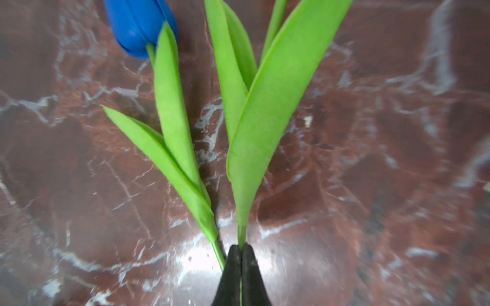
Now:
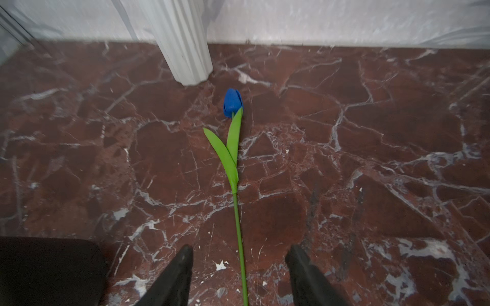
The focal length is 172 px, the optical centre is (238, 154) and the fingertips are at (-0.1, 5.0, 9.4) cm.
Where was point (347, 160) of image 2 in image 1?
[467, 114]
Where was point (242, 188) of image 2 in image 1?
[225, 222]
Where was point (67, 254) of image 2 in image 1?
out of view
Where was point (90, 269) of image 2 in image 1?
out of view
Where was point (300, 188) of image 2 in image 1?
[344, 206]
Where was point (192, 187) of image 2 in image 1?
[136, 234]
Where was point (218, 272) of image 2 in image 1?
out of view
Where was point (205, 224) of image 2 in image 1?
[179, 290]
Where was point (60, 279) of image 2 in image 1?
out of view
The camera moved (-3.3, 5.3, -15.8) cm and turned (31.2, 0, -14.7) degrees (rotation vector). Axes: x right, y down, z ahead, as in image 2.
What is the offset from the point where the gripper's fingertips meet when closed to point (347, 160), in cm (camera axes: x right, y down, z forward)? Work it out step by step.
Same point in image 1: (467, 114)
Lens distortion: small
With the camera's turn undone = (467, 114) rotated by (-31.2, 0, 14.7) degrees = (486, 279)
Shift in x = 486 - 347 = 139 px
Pixels from centre = 486 - 238 = 248 px
Depth = (focal length × move right - pixels from centre × move ahead) / shift = (172 × (-3.3) - 248 × (-15.8)) / 139 = (-567.6 - (-3918.4)) / 139 = 3350.8 / 139 = 24.1 cm
Right of the camera = (x - centre x) × depth / focal length = (347 - 238) × 24.1 / 172 = 15.3 cm
Down from the camera = (y - centre y) × depth / focal length = (160 - 154) × 24.1 / 172 = 0.8 cm
From the fingertips = (right, down, depth) - fingertips = (15.3, 0.8, 24.1) - (-0.1, 5.0, 9.4) = (15.4, -4.2, 14.7) cm
Between the fingers? no
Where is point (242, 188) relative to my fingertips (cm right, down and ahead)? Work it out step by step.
Same point in image 1: (225, 222)
Lens distortion: small
With the camera's turn undone = (225, 222) rotated by (-31.2, 0, 14.7) degrees = (176, 368)
Shift in y = 368 - 188 = 180 px
Pixels from centre = 368 - 154 = 214 px
Depth = (focal length × move down - pixels from centre × move ahead) / shift = (172 × 5.3 - 214 × (-15.8)) / 180 = (911.6 - (-3381.2)) / 180 = 4292.8 / 180 = 23.8 cm
Right of the camera ≈ 0.5 cm
Down from the camera ≈ 4.4 cm
From the fingertips = (right, down, depth) - fingertips = (0.5, 4.4, 23.8) - (-0.1, 5.0, 9.4) = (0.6, -0.6, 14.4) cm
Between the fingers? no
